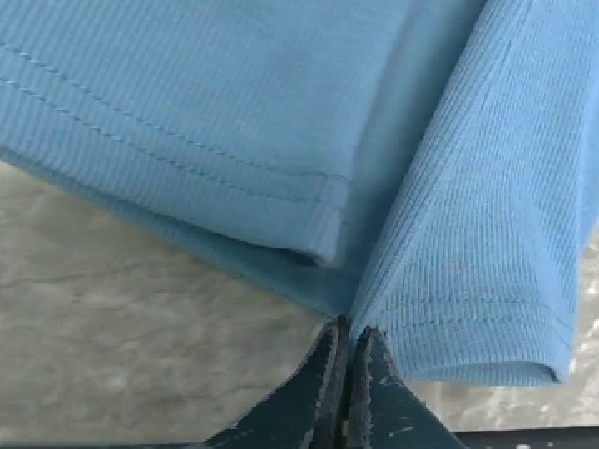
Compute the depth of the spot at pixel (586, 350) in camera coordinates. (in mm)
About 217 mm
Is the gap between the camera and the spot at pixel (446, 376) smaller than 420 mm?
Yes
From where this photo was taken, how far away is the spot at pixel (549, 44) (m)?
About 0.172 m
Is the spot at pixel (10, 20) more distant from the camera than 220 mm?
No
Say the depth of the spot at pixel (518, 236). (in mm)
About 171 mm
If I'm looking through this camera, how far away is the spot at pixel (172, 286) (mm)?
About 157 mm
